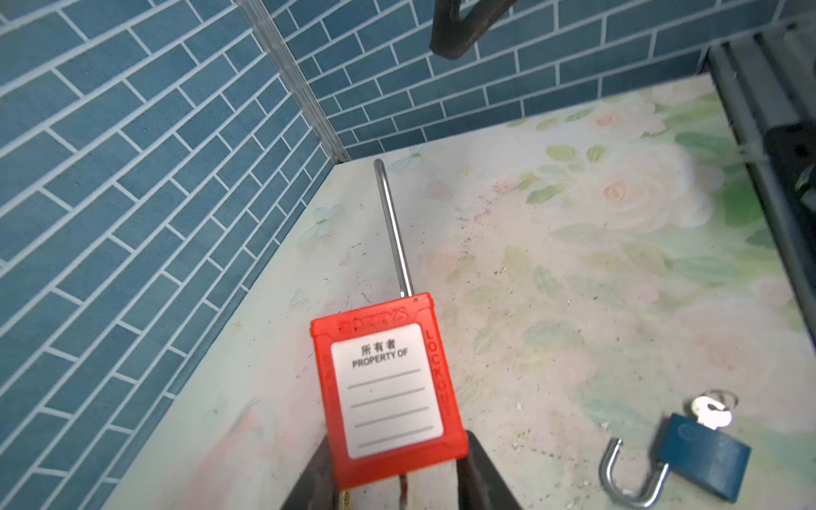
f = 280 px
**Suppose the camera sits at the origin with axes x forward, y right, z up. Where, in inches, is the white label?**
[3.2, -0.1, -1.3]

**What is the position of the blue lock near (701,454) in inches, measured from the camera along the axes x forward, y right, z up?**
[7.3, 7.8, -4.2]

